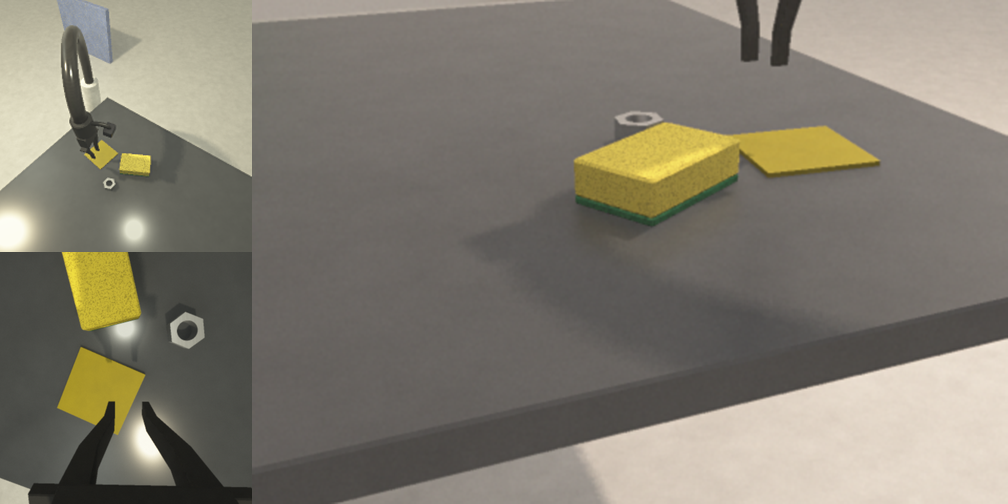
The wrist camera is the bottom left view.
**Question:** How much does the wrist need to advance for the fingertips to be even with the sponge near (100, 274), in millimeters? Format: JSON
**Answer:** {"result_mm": 46}

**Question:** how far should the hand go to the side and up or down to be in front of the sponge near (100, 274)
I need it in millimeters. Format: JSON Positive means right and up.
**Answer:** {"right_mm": -31, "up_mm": 140}

